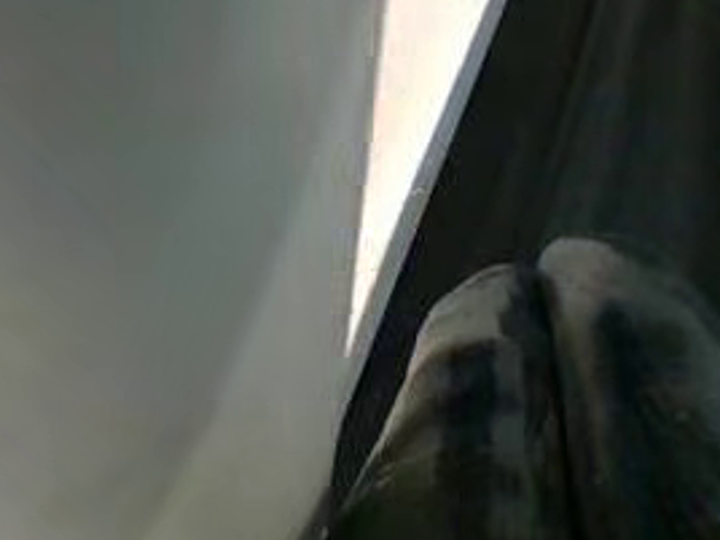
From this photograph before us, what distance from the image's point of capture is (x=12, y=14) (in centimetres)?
6.2

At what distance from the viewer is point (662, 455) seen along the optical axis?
6.3cm

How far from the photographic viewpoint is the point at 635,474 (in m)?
0.06

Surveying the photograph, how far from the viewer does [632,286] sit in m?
0.08

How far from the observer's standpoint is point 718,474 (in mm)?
62

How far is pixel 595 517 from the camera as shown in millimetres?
66

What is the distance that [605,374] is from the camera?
0.07m

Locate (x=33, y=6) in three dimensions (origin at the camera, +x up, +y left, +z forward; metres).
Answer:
(0.015, 0.018, 0.063)

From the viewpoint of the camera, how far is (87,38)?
66 mm

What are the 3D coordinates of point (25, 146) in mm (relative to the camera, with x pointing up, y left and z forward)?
(8, 21, 72)

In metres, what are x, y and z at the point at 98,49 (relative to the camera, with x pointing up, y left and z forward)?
(0.014, 0.016, 0.067)

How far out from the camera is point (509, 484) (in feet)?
0.22
